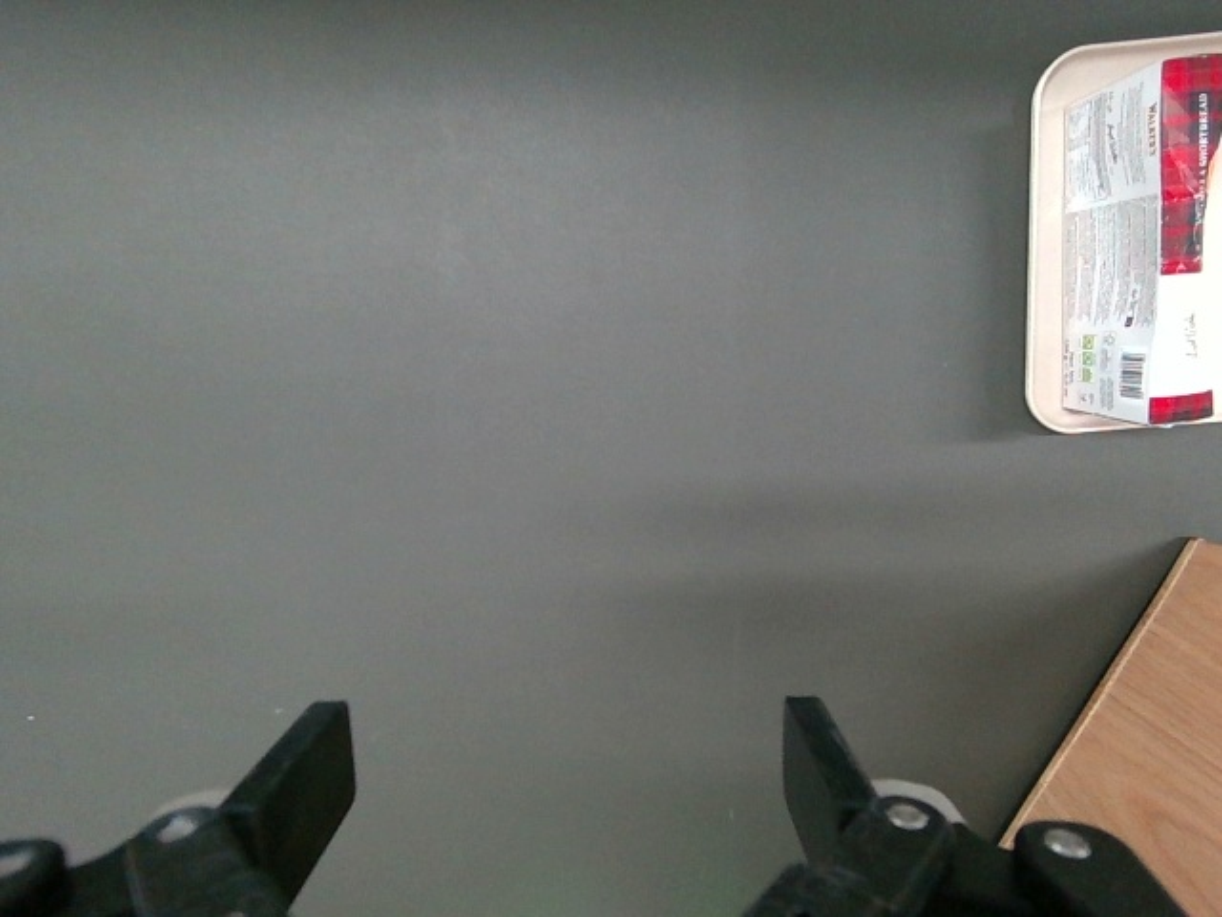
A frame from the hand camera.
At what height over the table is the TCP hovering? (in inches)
Roughly 16.2 in
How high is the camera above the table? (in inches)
Roughly 22.0 in
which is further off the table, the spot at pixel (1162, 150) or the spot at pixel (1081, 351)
The spot at pixel (1162, 150)
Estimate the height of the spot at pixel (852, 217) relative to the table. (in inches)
Roughly 0.0 in
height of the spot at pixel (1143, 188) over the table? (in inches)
Roughly 3.2 in
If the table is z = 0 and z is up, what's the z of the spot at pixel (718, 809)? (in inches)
Roughly 0.0 in
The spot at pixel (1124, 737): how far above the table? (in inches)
Roughly 2.0 in
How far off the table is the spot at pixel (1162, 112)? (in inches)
Roughly 3.7 in
